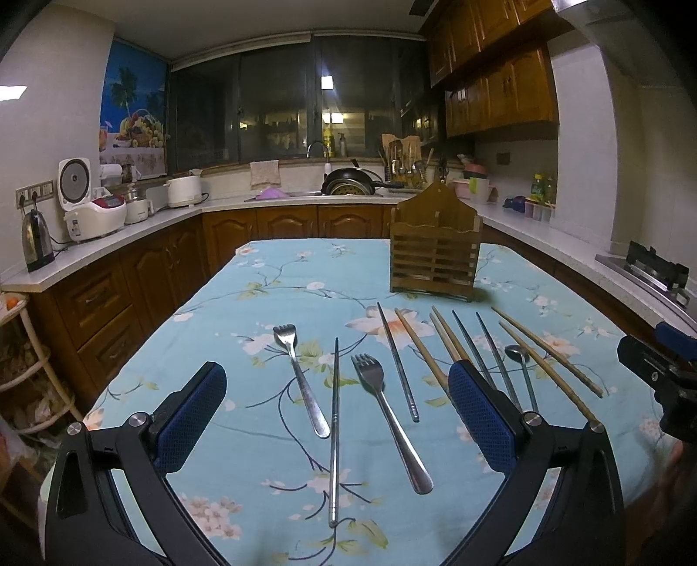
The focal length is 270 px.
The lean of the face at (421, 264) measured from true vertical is 0°.
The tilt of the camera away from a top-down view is 66°.
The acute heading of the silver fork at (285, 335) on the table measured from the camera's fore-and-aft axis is 23°.
